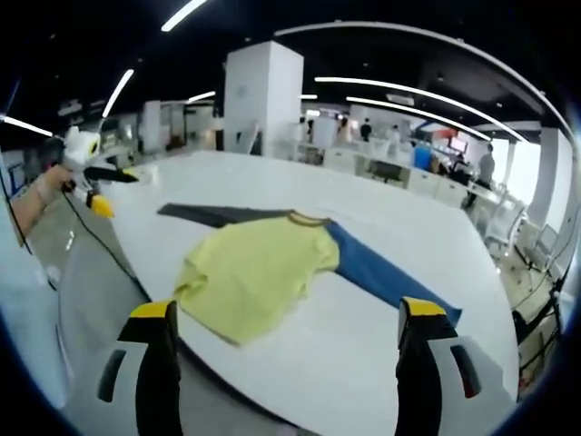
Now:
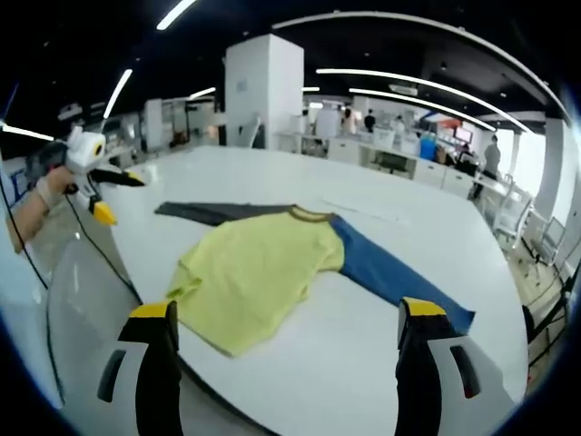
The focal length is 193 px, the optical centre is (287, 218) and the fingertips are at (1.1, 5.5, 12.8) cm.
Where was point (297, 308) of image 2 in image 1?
[298, 304]
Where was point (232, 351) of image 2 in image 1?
[238, 341]
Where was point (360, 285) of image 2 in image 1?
[355, 284]
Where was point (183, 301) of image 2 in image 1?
[191, 295]
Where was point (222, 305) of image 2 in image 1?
[228, 300]
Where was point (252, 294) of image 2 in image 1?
[256, 291]
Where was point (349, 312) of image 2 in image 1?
[345, 307]
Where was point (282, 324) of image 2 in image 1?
[284, 319]
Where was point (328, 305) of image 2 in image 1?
[325, 301]
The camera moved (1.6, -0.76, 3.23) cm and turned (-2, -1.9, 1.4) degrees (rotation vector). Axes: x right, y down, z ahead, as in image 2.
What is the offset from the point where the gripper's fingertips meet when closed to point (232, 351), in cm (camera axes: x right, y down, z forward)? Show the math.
In image 1: (238, 341)
Lens distortion: too large to triangulate
Depth ≈ 21.2 cm
Right of the camera ≈ -7.5 cm
Down from the camera ≈ 18.2 cm
Offset = (right, down, depth) - fingertips = (-7.5, 18.2, 21.2) - (1.1, 5.5, 12.8) = (-8.6, 12.7, 8.4) cm
Is that point where the fingertips would close? no
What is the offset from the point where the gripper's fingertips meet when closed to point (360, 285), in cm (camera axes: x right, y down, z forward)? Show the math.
In image 1: (355, 284)
Lens distortion: small
Corrected for the turn = (355, 284) rotated by (2, 1.9, -1.4) degrees = (363, 276)
Disparity in y = 276 - 285 = -9 px, too small to triangulate
Depth ≈ 32.5 cm
Right of the camera ≈ 13.7 cm
Down from the camera ≈ 12.5 cm
Offset = (right, down, depth) - fingertips = (13.7, 12.5, 32.5) - (1.1, 5.5, 12.8) = (12.6, 7.0, 19.7) cm
Is that point where the fingertips would close? no
